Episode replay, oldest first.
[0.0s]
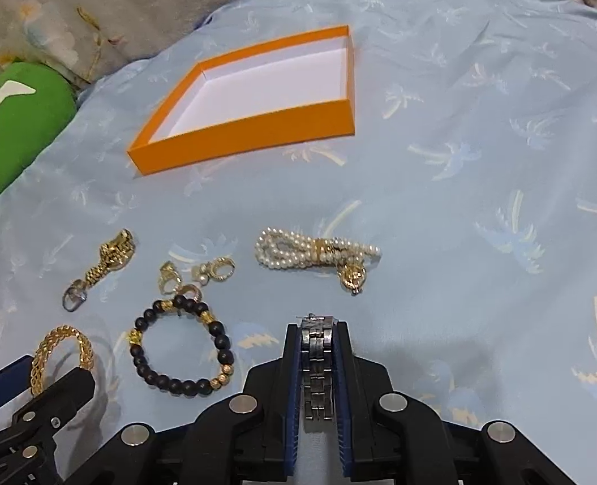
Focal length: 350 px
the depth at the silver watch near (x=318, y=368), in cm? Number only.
11.5

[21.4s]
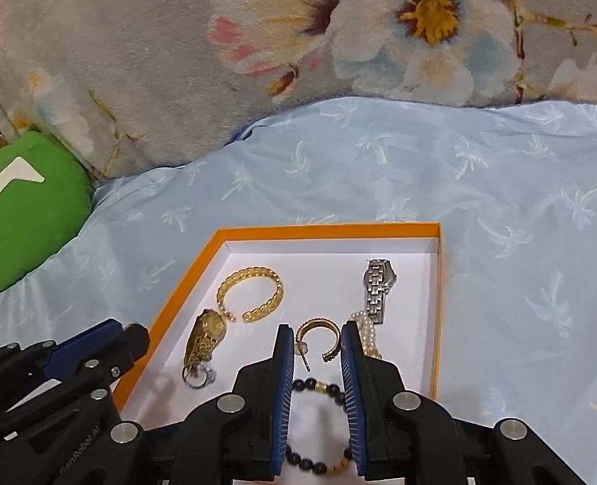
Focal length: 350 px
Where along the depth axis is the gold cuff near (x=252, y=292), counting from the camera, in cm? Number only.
29.7

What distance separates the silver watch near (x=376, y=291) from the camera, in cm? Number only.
24.4

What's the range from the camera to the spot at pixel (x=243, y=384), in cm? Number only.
8.7

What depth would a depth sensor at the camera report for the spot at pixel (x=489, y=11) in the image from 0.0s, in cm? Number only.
33.9

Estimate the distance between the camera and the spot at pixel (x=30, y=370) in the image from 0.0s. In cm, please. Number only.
15.9

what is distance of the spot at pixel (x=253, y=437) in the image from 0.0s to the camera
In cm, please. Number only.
6.6

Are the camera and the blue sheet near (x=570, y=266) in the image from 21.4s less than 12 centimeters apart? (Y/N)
N

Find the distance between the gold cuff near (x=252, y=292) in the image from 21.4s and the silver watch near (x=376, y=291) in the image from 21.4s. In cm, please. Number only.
10.9

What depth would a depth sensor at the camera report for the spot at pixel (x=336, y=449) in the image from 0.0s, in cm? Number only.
12.4

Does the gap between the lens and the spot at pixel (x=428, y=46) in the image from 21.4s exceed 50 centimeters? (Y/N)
N

